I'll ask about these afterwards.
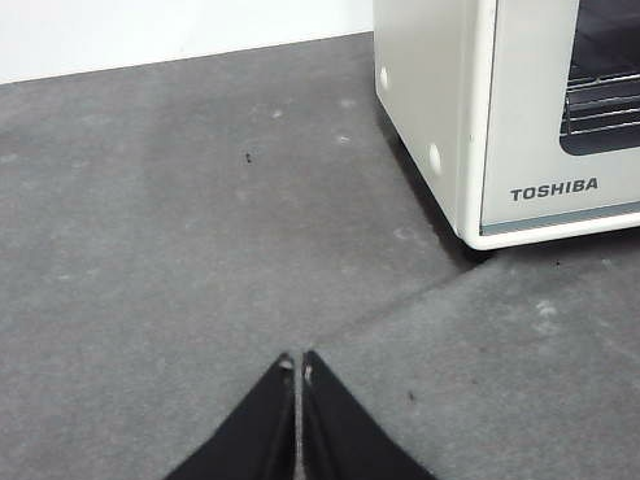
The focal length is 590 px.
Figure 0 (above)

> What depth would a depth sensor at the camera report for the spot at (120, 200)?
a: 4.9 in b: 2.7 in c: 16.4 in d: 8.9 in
c
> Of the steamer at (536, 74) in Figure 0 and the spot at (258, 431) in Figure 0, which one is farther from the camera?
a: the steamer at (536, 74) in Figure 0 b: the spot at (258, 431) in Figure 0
a
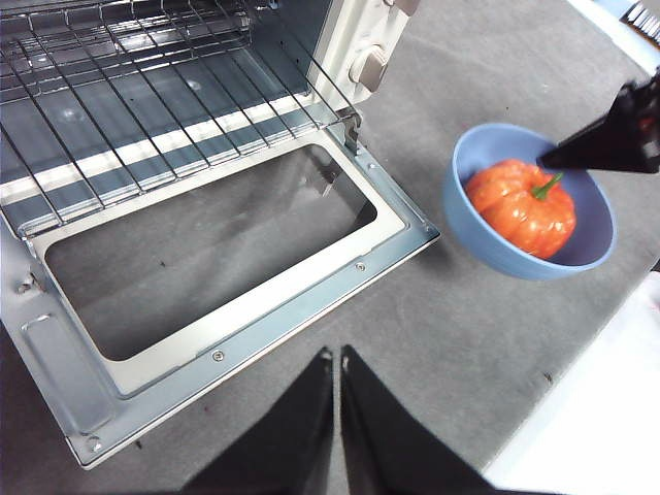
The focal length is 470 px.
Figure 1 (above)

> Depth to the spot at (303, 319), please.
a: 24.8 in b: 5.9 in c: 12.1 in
c
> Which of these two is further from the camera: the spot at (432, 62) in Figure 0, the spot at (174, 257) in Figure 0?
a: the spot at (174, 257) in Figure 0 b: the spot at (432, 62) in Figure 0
a
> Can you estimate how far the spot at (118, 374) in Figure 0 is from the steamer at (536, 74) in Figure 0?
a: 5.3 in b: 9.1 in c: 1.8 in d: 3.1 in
b
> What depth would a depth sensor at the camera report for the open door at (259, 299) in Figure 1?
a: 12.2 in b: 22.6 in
a
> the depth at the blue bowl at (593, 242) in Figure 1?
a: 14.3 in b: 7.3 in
a
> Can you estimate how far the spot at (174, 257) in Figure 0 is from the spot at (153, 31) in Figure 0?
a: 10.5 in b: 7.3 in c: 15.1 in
c
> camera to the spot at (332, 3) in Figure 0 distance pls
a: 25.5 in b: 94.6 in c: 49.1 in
a
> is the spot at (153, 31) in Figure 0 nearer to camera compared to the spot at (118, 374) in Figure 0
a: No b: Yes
a
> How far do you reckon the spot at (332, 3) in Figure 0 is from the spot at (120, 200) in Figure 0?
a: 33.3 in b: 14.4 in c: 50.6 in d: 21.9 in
b
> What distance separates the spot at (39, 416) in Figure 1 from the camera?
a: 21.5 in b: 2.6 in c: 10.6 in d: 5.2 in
c
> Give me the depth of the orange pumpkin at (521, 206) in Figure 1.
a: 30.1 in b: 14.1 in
b
